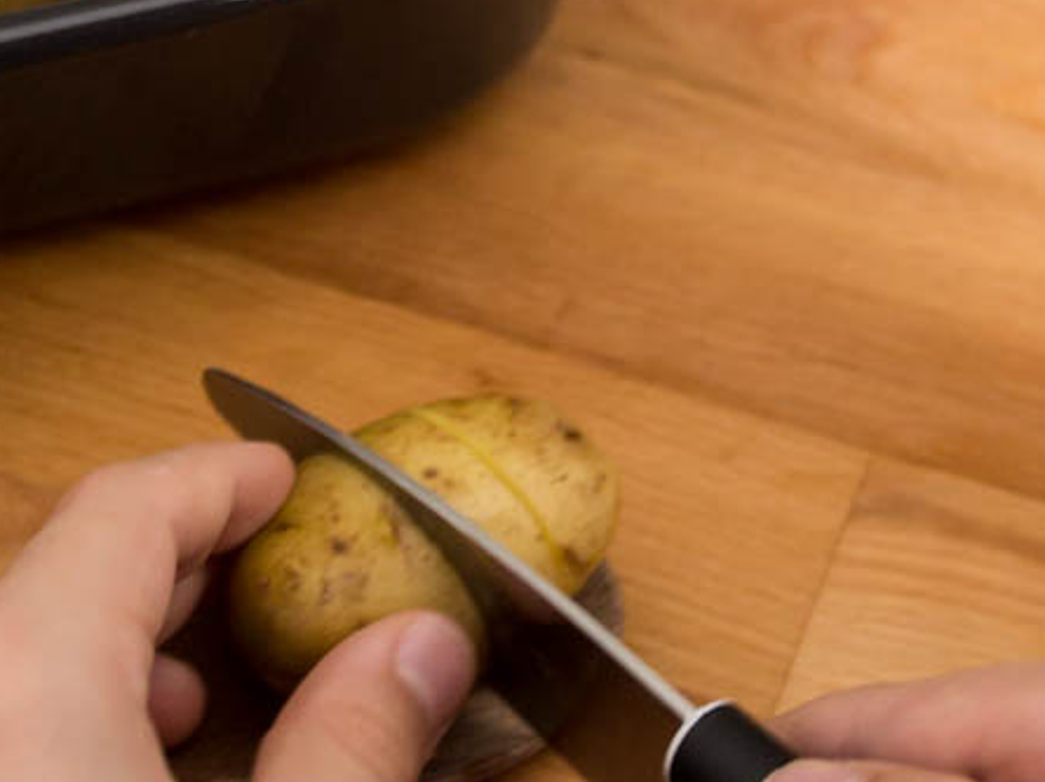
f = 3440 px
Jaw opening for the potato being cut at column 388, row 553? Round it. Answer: 4 cm
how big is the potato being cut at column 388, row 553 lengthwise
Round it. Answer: 7 cm
